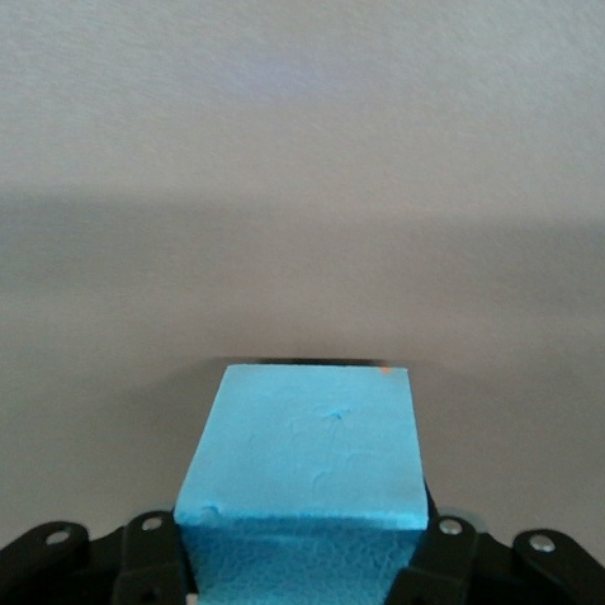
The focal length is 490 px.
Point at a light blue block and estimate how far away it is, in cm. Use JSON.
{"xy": [303, 507], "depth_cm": 11.4}
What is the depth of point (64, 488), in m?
0.186
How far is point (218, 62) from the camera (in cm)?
13.6
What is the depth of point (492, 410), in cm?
17.7
